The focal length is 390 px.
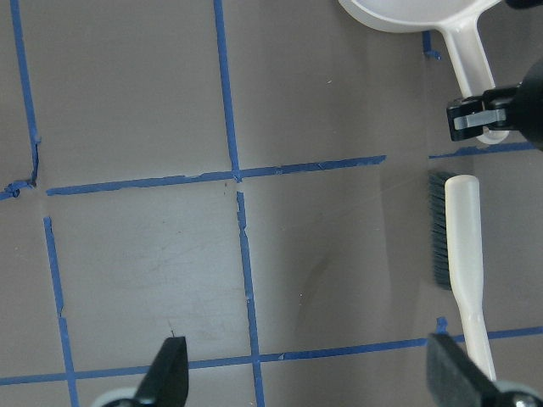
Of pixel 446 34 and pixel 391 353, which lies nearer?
pixel 446 34

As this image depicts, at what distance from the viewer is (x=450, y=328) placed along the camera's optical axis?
1.661 feet

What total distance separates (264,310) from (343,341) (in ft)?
0.359

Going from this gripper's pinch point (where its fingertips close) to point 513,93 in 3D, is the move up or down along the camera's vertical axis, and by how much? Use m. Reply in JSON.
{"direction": "up", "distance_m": 0.141}

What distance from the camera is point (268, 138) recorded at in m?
0.481

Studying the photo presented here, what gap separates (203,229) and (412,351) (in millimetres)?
312

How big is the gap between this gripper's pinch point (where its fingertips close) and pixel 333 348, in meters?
0.375

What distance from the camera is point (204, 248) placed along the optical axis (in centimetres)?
49.3

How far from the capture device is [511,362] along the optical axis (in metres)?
0.511

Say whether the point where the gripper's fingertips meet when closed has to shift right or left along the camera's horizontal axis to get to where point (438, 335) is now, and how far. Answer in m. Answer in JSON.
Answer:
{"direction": "right", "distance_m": 0.046}

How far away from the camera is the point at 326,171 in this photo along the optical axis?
1.591 ft

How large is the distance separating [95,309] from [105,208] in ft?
0.428

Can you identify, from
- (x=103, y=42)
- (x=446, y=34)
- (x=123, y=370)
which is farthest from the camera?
(x=123, y=370)

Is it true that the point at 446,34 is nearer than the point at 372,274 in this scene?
Yes

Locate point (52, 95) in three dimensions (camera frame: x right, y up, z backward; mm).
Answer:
(-267, 132, -473)

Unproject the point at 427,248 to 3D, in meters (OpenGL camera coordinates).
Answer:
(0.193, -0.054, -0.496)

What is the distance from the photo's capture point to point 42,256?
0.493 m

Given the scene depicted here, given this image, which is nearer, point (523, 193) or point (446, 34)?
point (446, 34)

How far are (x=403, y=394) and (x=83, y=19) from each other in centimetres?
61.4

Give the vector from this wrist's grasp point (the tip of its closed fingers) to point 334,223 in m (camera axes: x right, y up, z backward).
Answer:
(0.064, 0.034, -0.331)

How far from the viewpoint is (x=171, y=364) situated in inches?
4.89

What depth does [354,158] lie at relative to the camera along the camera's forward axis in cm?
48.4

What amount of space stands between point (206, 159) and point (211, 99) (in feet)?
0.238

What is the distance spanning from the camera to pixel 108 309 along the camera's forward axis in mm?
500

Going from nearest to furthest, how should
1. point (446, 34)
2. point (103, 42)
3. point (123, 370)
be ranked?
1. point (446, 34)
2. point (103, 42)
3. point (123, 370)

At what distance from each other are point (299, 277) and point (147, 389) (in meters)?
0.395

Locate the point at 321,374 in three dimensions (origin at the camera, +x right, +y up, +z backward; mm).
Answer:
(62, -220, -511)
